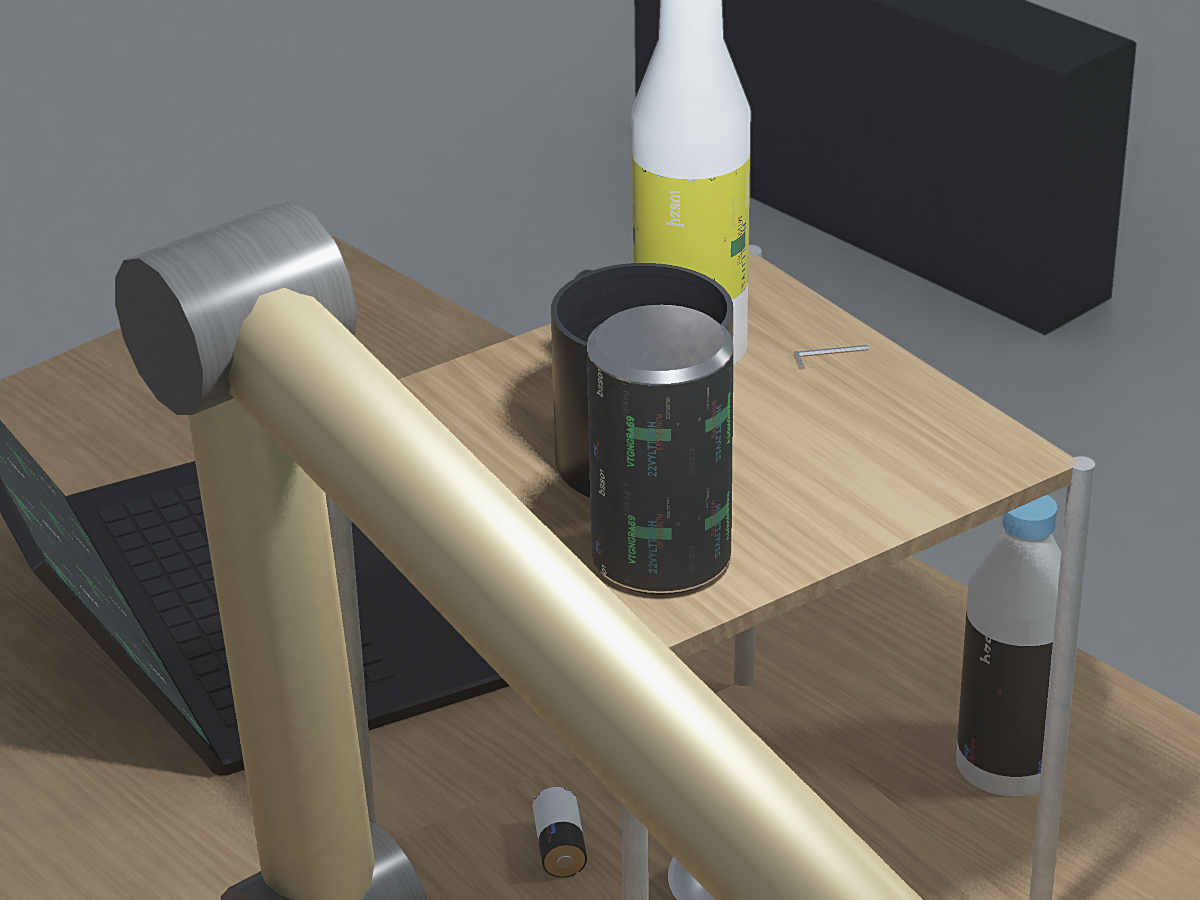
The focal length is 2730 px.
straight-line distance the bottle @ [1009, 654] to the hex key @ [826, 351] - 0.8 ft
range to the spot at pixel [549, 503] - 4.4 ft
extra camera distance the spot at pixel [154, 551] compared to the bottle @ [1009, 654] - 0.9 ft
